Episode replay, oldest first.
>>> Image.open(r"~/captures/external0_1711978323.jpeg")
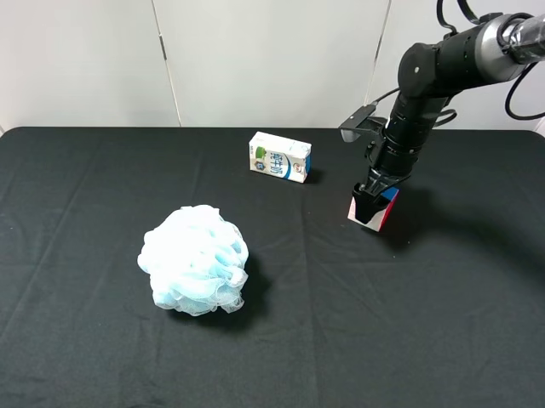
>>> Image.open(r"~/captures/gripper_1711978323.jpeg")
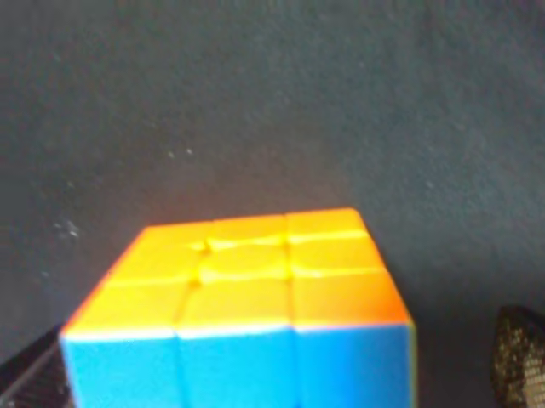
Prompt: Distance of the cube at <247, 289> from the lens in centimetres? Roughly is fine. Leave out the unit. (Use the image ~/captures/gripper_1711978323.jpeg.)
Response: 10

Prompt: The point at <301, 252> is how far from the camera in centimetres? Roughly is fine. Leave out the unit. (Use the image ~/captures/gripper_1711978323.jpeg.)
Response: 11

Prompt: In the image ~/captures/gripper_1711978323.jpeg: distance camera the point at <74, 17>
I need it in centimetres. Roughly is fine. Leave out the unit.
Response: 12

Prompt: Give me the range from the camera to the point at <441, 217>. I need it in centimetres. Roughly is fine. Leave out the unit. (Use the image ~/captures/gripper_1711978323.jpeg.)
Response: 14

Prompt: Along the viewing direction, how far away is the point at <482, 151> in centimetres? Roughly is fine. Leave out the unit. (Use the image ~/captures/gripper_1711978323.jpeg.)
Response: 13

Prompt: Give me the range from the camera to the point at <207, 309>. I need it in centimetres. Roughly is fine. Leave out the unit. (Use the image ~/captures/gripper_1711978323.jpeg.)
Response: 9

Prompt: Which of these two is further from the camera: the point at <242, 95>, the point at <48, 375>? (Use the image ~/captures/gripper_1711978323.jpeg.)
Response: point at <242, 95>

